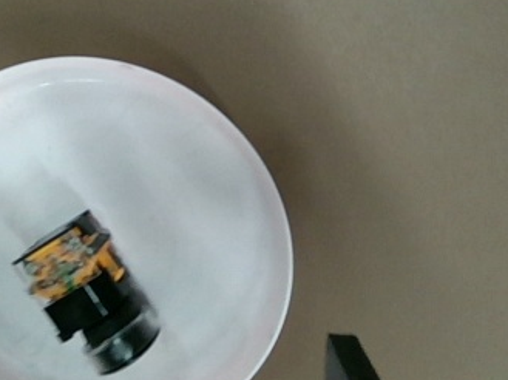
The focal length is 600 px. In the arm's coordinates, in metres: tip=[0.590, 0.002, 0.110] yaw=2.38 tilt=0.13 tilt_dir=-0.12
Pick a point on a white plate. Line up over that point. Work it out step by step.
White plate: pixel (48, 139)
Where the gripper would land: (194, 213)
Offset right in the picture ≈ -0.068 m
Offset up in the picture ≈ 0.033 m
Picture right, in the arm's axes = (cos(yaw), sin(yaw)) = (cos(2.38), sin(2.38)) = (-0.724, 0.690)
Picture up, in the arm's axes = (-sin(yaw), cos(yaw)) = (-0.690, -0.724)
Move = offset right × picture right + offset up × picture up = -0.068 × (-0.724, 0.690) + 0.033 × (-0.690, -0.724) = (0.026, -0.071) m
New position = tip + move = (0.590, 0.002) + (0.026, -0.071) = (0.616, -0.069) m
Length of the move = √(0.026² + (-0.071)²) = 0.076 m
Lined up to begin with (within 0.02 m)? 0.076 ≥ 0.02, so no
